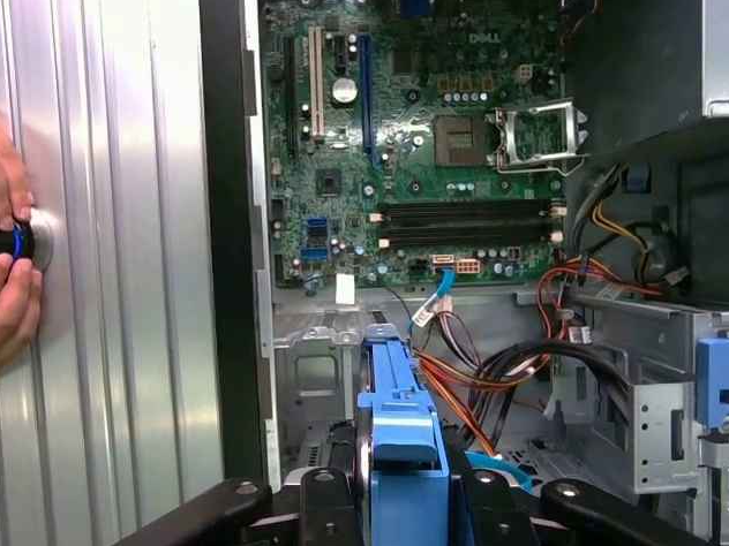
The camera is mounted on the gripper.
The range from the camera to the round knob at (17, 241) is thirty-six centimetres.
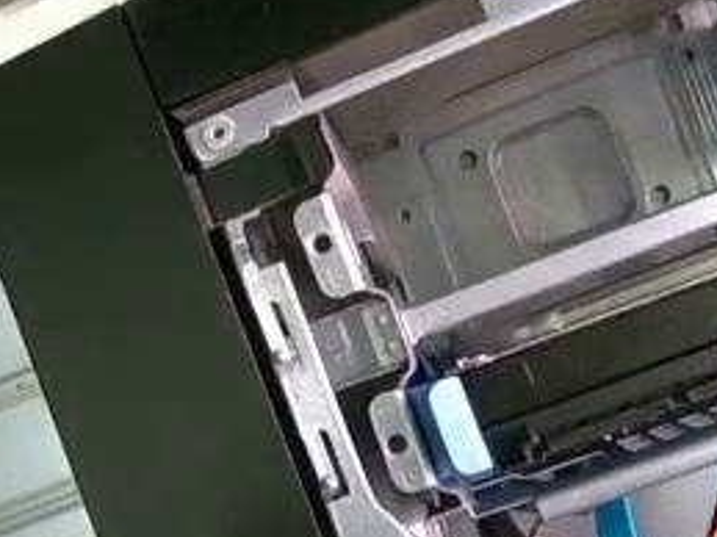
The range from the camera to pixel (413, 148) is thirty-four centimetres.
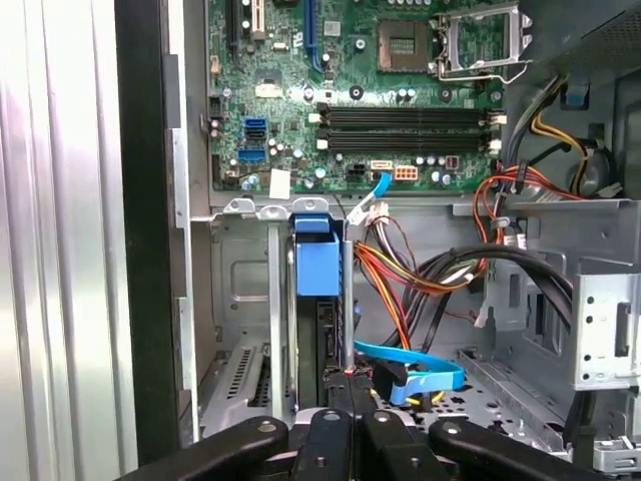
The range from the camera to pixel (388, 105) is thirty-three centimetres.
